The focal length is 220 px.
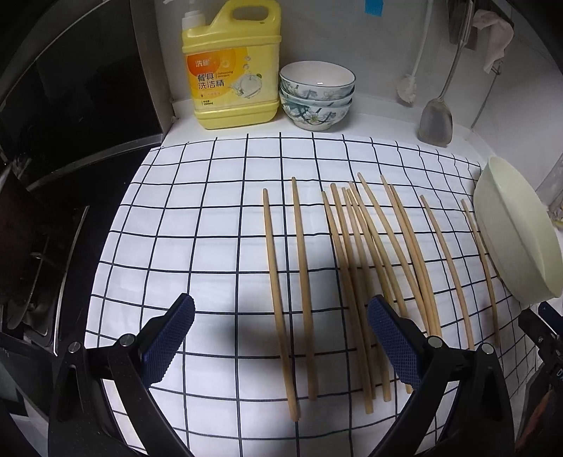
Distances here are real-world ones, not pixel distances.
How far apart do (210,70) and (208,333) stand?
1.060ft

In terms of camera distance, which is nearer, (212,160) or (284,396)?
(284,396)

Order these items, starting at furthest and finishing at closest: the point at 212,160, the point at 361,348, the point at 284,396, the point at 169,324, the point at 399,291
the point at 212,160 > the point at 399,291 > the point at 361,348 > the point at 284,396 > the point at 169,324

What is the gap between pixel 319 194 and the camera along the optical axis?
24.9 centimetres

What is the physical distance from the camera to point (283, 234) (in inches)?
8.70

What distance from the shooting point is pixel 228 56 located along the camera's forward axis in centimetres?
21.1

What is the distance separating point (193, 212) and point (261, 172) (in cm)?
9.7

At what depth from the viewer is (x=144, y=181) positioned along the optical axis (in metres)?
0.244

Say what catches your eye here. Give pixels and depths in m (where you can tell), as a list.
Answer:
- dark stove (36, 247)
- white cloth (211, 218): 0.228 m
- hanging spatula (436, 120): 0.295 m
- yellow detergent bottle (232, 70): 0.233 m

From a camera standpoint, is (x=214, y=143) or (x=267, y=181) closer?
(x=267, y=181)

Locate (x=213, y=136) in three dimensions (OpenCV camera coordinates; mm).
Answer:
(-112, -160, 314)

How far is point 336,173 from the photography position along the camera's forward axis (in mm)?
270

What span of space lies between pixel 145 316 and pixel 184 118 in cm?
36.3

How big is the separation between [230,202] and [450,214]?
311mm

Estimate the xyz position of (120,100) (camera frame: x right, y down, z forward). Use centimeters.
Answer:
(-26.8, -22.4, 22.9)

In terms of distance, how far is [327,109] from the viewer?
0.267 m

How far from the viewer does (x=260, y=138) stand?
28.6 centimetres

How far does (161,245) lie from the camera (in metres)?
0.206
